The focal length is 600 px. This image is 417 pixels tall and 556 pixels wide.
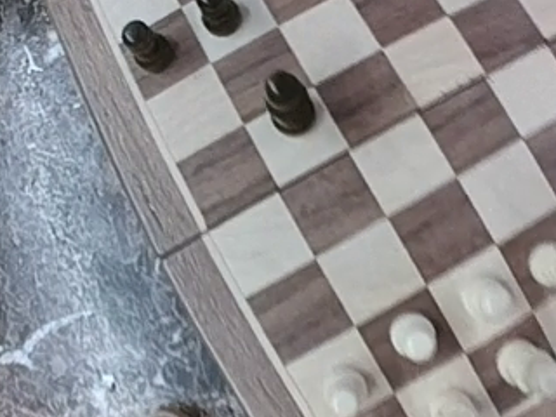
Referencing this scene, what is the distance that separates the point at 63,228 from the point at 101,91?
0.067 m

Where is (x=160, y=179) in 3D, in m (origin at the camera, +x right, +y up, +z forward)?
(-0.046, 0.011, 0.232)

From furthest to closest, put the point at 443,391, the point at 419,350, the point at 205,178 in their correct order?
the point at 205,178 > the point at 443,391 > the point at 419,350

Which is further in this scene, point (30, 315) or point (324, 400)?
point (30, 315)

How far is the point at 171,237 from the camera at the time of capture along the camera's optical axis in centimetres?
22.9

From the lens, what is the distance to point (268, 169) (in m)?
0.226

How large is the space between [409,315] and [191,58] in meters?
0.131

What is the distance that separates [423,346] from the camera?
18.7 cm

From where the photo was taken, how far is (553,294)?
20.8cm

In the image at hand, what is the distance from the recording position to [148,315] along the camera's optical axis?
0.834 ft

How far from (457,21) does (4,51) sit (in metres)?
0.218

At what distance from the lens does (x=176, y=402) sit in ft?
0.817

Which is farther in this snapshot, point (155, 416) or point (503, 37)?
point (155, 416)

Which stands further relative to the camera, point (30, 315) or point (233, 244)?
point (30, 315)

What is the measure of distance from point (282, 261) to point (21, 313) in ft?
0.436

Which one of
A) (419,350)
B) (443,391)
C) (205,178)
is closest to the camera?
(419,350)

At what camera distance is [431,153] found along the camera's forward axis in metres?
0.219

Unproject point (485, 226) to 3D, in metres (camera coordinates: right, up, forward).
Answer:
(0.078, -0.007, 0.214)

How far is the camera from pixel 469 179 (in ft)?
0.709

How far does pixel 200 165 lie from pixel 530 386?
145 mm

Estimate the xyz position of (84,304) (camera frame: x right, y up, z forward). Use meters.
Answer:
(-0.088, -0.043, 0.258)

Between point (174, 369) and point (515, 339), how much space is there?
14.2cm

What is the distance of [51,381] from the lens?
10.14 inches
